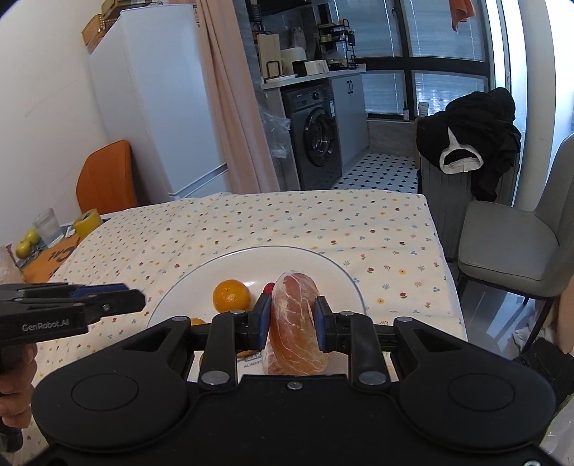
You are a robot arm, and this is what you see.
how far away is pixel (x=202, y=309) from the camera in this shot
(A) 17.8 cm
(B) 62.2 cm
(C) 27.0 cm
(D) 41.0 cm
C
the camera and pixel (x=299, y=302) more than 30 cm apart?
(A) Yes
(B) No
B
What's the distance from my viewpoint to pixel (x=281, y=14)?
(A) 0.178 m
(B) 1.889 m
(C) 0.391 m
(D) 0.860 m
B
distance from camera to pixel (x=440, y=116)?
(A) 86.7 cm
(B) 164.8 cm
A
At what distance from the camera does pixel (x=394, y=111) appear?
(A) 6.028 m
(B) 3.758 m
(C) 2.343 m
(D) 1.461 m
C
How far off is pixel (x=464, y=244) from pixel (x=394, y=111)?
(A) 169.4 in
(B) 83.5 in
B
